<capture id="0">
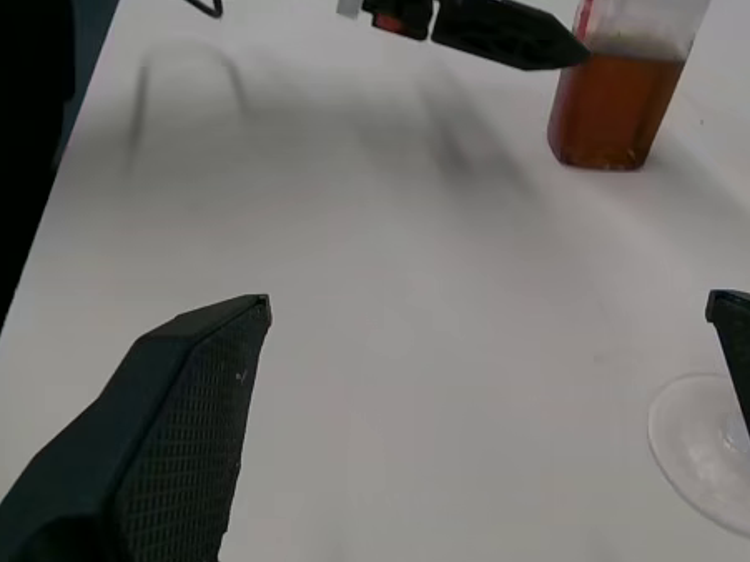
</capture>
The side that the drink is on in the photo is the right.
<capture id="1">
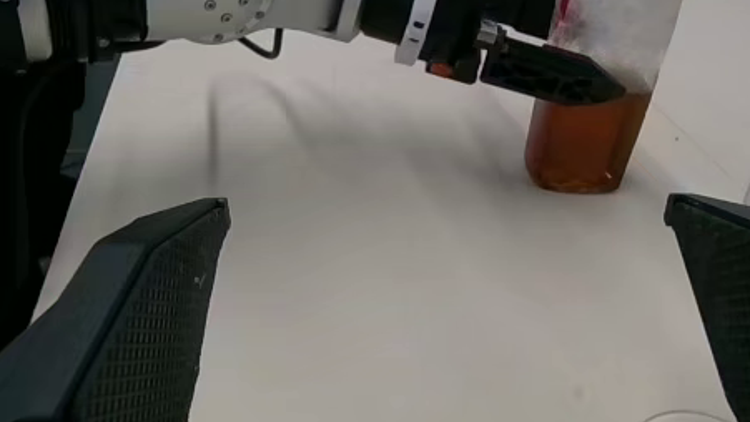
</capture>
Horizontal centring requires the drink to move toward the left.
